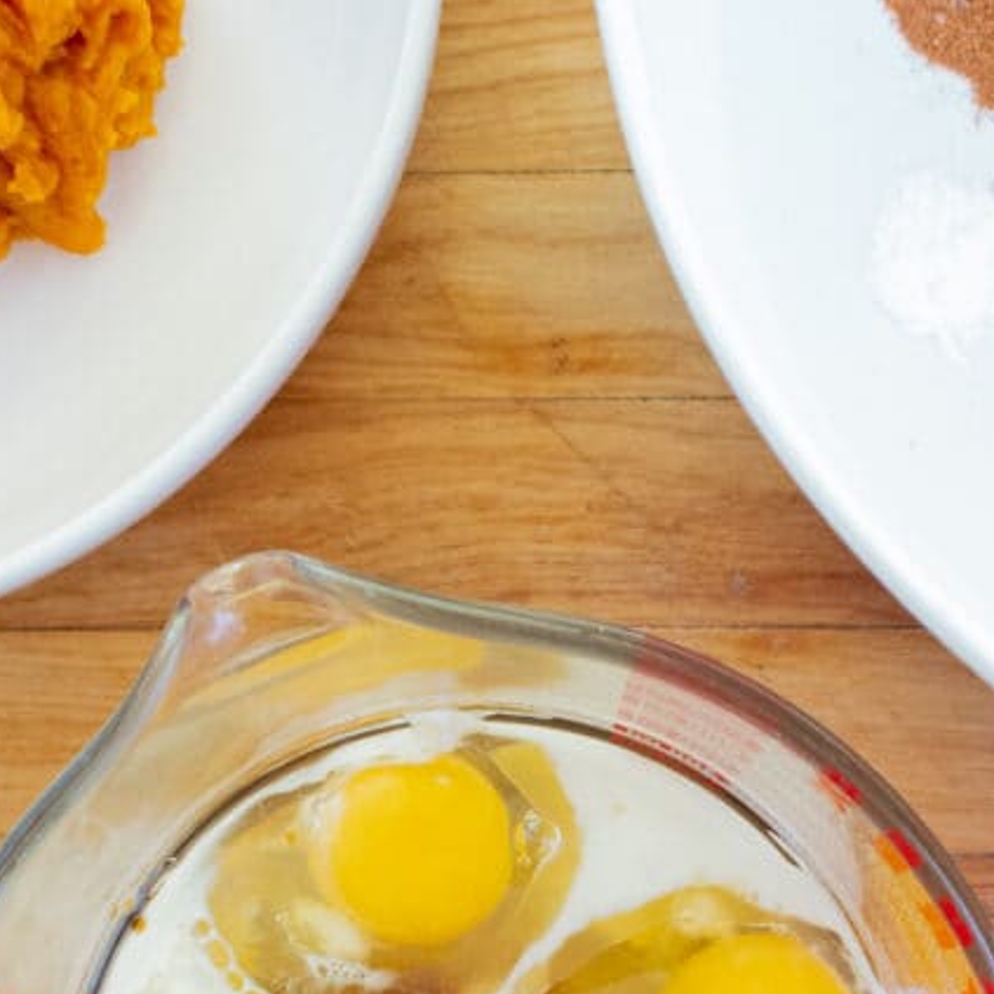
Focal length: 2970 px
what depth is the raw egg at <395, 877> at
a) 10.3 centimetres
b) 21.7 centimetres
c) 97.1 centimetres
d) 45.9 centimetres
d) 45.9 centimetres
